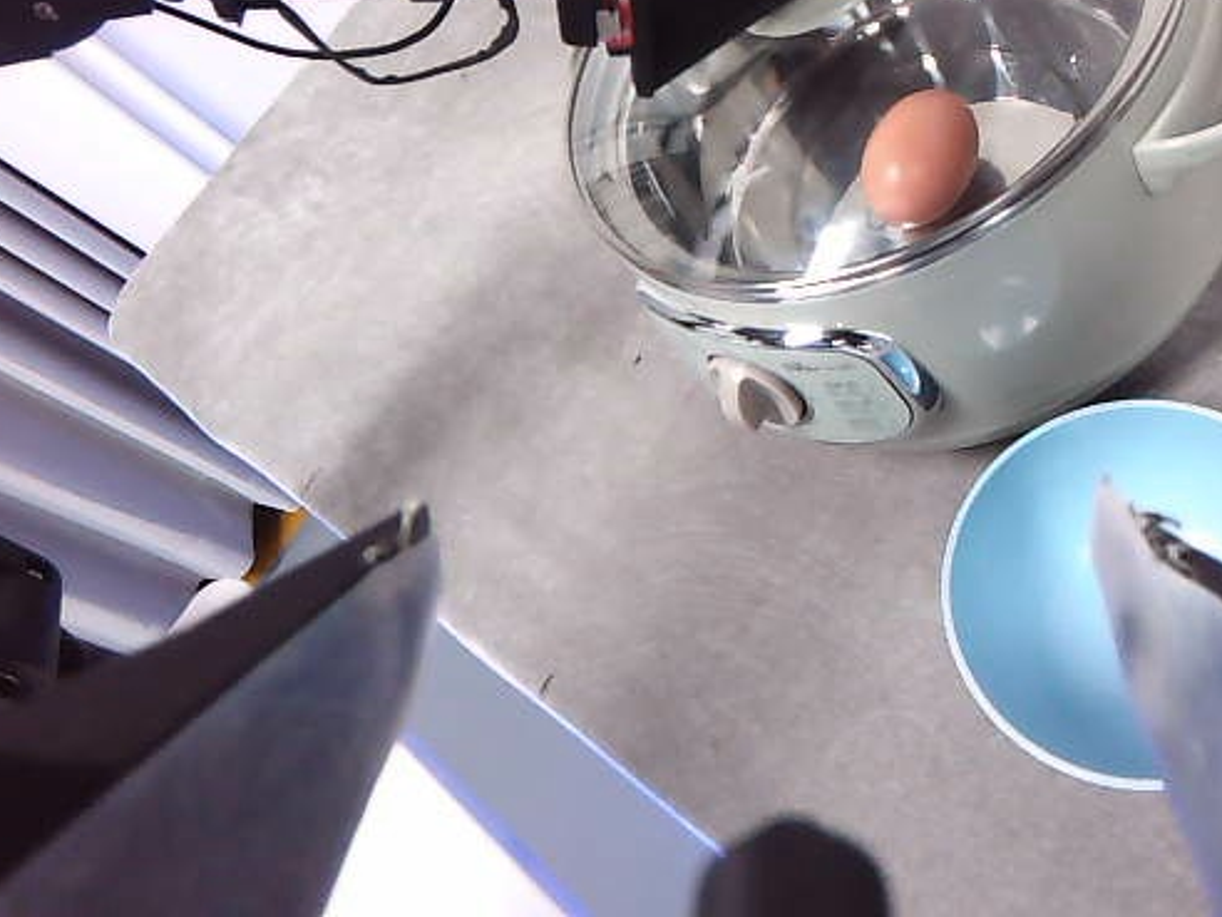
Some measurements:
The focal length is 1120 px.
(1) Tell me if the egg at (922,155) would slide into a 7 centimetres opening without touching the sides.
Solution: yes
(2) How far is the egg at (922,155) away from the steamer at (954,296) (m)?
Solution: 0.096 metres
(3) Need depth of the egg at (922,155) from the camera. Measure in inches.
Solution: 16.5 inches
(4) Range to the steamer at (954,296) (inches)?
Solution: 13.3 inches
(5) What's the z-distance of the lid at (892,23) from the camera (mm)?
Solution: 469 millimetres
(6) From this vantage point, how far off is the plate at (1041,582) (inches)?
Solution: 15.0 inches
